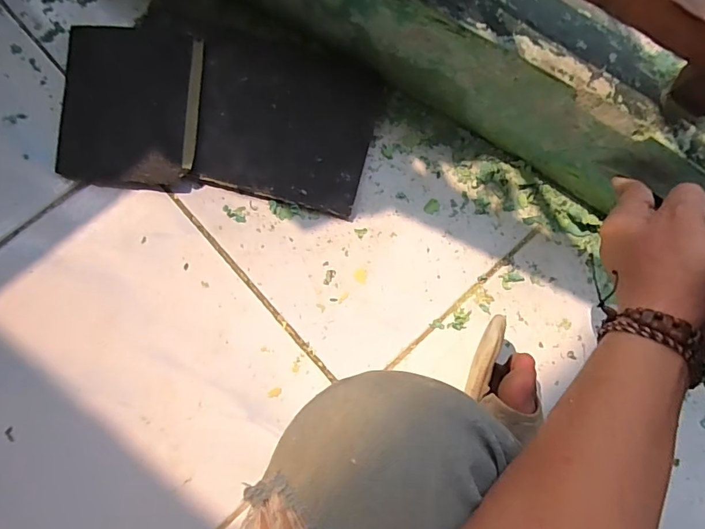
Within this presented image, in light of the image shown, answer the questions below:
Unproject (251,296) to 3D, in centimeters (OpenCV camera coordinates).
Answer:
(-8.8, 2.8, 40.0)

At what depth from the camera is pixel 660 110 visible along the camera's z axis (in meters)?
0.322

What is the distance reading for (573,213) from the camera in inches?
16.95

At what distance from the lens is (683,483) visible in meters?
0.405

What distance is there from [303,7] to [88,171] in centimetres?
24.0

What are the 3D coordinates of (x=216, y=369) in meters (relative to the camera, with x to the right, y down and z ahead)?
(-0.115, 0.090, 0.389)

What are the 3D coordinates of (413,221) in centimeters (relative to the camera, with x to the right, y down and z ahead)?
(5.7, -4.0, 42.3)

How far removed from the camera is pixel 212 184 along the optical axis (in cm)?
41.0

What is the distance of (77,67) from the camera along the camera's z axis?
0.423 metres

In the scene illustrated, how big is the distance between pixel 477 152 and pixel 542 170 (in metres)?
0.062

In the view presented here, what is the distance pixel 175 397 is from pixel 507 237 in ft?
1.068

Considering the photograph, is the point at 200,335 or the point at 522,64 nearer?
the point at 522,64

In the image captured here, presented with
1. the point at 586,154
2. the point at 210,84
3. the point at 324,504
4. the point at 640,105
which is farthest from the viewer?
the point at 210,84

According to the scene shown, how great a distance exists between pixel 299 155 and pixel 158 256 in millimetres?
153

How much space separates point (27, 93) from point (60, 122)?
1.82 inches

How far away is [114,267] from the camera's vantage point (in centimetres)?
39.6

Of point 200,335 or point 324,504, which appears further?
point 200,335

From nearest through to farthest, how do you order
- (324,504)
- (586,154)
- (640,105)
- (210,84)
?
(324,504) → (640,105) → (586,154) → (210,84)

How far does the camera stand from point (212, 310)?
39.6cm

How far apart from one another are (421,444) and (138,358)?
276mm

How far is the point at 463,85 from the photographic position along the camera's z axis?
38.2 cm

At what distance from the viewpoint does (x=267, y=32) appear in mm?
432

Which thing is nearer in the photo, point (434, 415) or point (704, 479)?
point (434, 415)
